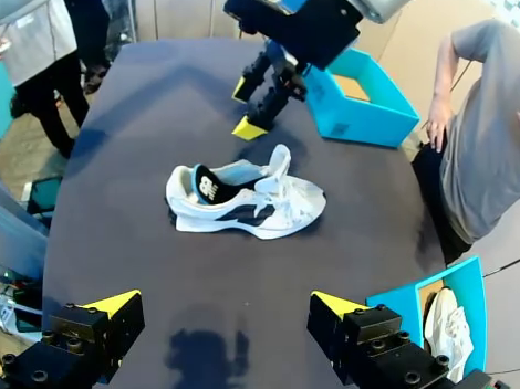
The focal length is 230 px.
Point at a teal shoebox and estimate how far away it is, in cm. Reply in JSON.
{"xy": [382, 121], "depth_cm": 48.2}
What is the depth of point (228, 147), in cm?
51.2
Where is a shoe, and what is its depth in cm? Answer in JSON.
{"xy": [257, 199], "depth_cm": 35.2}
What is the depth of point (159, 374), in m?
0.307
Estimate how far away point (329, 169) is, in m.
0.512
